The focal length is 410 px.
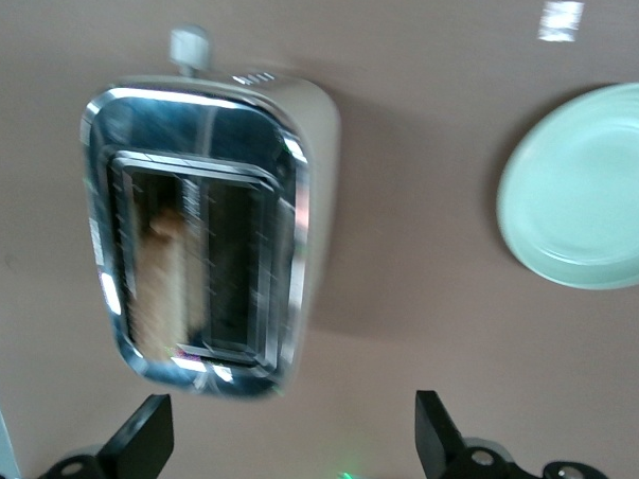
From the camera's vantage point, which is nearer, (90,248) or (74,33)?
(74,33)

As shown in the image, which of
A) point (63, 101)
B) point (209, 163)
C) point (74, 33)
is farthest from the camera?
point (63, 101)

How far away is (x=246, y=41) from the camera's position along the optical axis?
39.5cm

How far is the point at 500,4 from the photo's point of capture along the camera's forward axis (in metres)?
0.35

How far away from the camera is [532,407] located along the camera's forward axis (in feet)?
1.73

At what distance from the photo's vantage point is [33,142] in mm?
470

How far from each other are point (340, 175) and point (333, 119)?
7.6 cm

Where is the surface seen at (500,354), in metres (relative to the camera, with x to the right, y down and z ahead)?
(0.224, 0.142, 0.501)

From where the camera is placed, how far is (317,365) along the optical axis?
1.802 ft

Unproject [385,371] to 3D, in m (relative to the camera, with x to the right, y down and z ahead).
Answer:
(0.087, 0.174, 0.537)

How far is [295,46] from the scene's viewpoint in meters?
0.39

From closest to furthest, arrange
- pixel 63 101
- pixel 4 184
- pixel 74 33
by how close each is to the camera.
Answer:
1. pixel 74 33
2. pixel 63 101
3. pixel 4 184

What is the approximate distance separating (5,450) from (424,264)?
820mm

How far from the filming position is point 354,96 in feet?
1.32

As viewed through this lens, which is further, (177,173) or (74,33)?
(74,33)

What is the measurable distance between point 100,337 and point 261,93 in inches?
19.29

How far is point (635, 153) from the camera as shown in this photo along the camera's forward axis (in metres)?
0.38

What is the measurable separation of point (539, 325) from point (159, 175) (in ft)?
1.45

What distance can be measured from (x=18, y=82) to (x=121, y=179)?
288mm

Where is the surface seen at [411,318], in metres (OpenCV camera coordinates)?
(0.112, 0.096, 0.497)

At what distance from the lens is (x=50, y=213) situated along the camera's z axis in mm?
507

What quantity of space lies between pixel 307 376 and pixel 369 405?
0.313ft

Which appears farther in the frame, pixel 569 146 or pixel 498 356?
pixel 498 356
